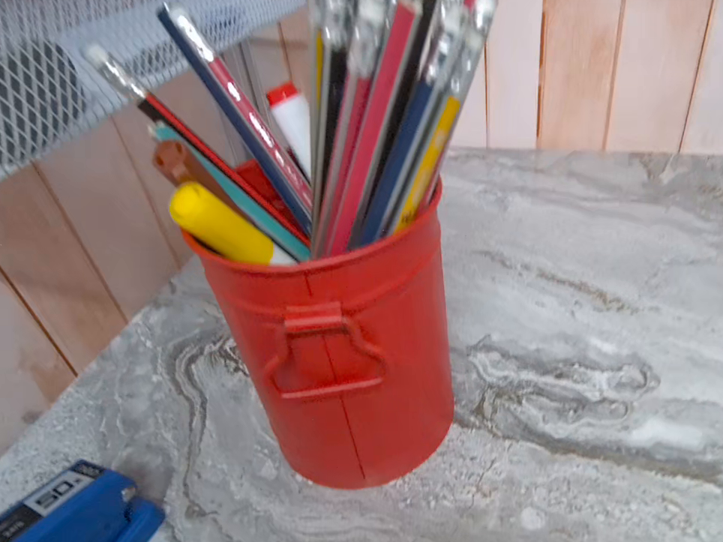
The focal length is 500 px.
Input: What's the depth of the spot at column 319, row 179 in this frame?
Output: 17.8 cm.
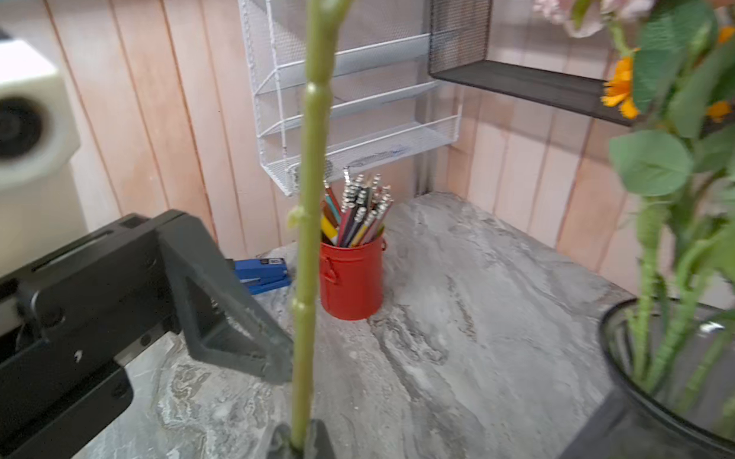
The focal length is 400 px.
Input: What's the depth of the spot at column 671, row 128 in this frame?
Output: 23.2 cm.
